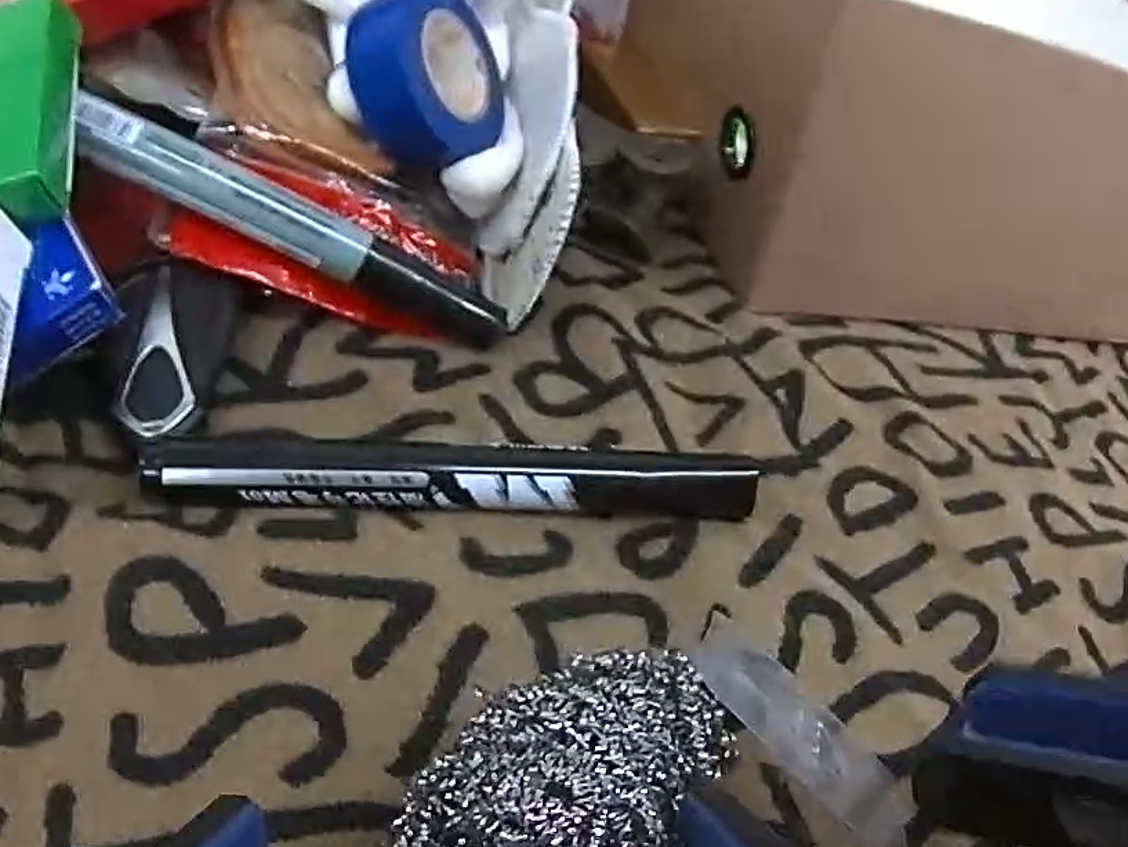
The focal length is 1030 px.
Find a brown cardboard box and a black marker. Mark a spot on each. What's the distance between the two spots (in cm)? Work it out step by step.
Brown cardboard box: at (989, 167), depth ≈ 28.8 cm
Black marker: at (450, 488), depth ≈ 23.5 cm
Gap across the image ≈ 20.6 cm
Depth gap = 28.8 - 23.5 = 5.3 cm
Total distance = sqrt(gap across the image^2 + depth gap^2) = sqrt(20.6^2 + 5.3^2) = 21.3 cm
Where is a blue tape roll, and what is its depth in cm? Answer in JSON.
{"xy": [430, 71], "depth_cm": 26.8}
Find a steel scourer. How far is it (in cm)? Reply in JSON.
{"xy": [547, 844], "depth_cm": 13.7}
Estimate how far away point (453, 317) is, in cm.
27.6
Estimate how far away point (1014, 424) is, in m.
0.310
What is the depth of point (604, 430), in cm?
26.6
